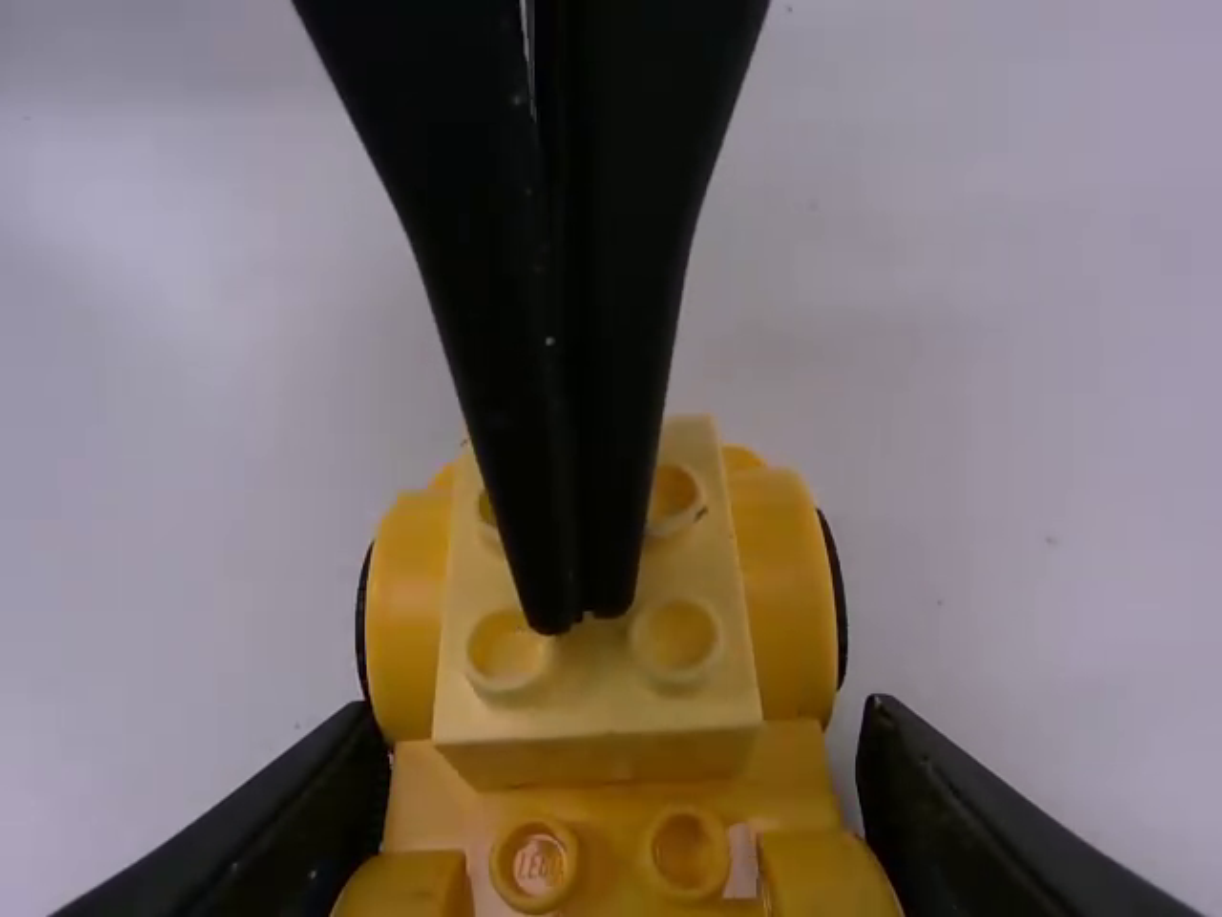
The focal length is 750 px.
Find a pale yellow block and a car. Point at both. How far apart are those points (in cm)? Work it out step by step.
Pale yellow block: pixel (590, 759), depth ≈ 7.3 cm
Car: pixel (793, 604), depth ≈ 8.4 cm
Difference across the image ≈ 2.6 cm
Depth difference = 8.4 - 7.3 = 1.1 cm
Total distance = sqrt(difference across the image^2 + depth difference^2) = sqrt(2.6^2 + 1.1^2) = 2.8 cm
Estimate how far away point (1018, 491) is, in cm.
12.7
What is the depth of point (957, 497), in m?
0.127
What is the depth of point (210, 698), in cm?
11.4
